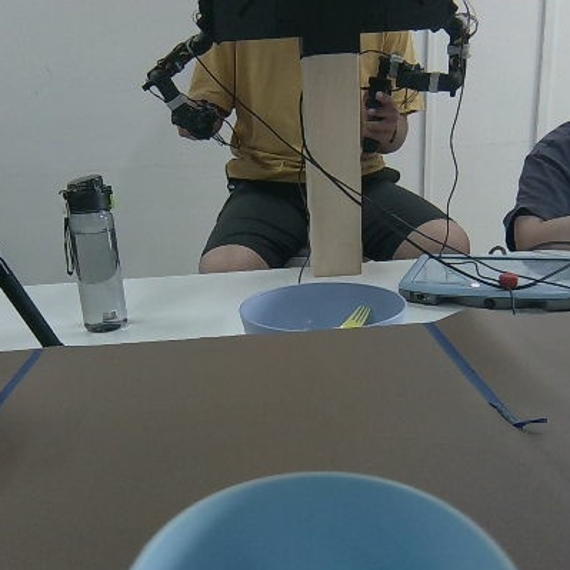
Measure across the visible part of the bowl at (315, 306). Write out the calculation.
True size ~ 19.6 cm
Opposite edges: (240, 311), (404, 299)
Apparent size = sqrt((404 - 240)**2 + (311 - 299)**2) = 164 px
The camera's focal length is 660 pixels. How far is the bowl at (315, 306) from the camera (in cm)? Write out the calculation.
Distance from the camera = focal length * true size / apparent size = 660 * 19.6 / 164 = 78.9 cm
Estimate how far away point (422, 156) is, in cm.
246.5
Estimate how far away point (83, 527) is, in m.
0.389
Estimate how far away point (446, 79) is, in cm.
126.9
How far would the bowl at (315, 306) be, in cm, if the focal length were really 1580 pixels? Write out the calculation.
Distance from the camera = focal length * true size / apparent size = 1580 * 19.6 / 164 = 188.8 cm
